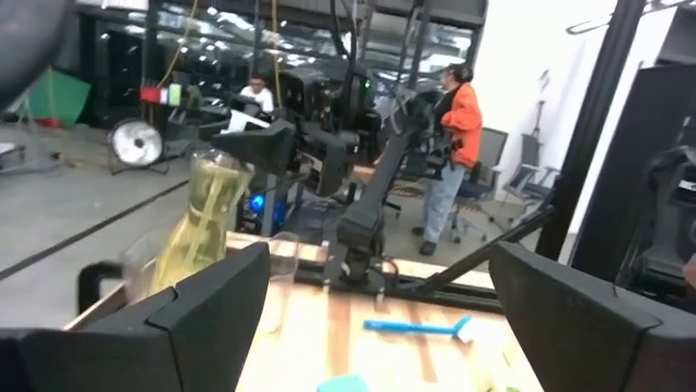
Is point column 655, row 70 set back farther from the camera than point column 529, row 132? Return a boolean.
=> false
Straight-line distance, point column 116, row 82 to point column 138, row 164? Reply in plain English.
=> That's roughly 1.59 m.
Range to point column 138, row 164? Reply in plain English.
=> 3.52 m, roughly.
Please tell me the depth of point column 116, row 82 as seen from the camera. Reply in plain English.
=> Its depth is about 4.34 m.
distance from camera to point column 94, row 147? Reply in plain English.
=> Close to 4.10 m.
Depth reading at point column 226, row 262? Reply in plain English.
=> Maybe 0.09 m.
